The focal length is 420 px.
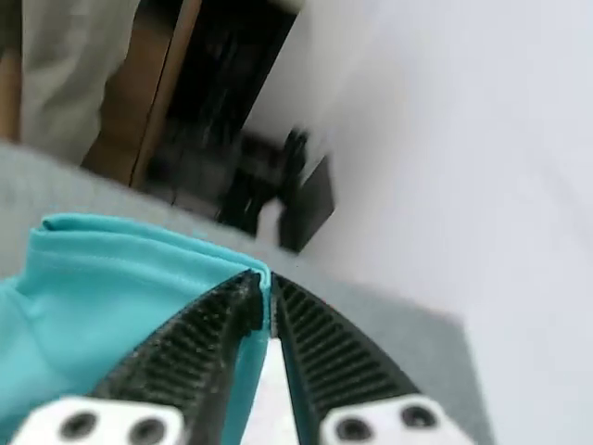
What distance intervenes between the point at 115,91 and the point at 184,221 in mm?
510

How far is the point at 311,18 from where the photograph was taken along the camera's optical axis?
1.209 meters

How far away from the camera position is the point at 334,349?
3.81 inches

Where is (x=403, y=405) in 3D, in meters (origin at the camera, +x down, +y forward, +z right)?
(0.035, 0.077, 0.021)

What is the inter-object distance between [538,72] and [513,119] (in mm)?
67

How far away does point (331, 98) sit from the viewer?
130.6 cm

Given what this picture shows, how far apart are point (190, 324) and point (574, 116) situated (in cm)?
57.4

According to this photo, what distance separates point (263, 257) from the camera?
1.799 feet

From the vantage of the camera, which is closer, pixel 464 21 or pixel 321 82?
pixel 464 21

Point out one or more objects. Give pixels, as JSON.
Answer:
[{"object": "teal shirt", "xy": [103, 288]}]

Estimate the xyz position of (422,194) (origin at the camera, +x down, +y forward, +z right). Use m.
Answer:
(-0.041, 0.764, 0.237)

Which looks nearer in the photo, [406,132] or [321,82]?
[406,132]

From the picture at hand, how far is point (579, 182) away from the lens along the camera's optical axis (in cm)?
49.0

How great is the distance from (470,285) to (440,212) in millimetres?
140

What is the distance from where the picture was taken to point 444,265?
0.672 meters

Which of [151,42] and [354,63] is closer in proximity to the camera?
[151,42]

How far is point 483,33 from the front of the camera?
70.4 cm

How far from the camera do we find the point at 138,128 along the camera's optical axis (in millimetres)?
969
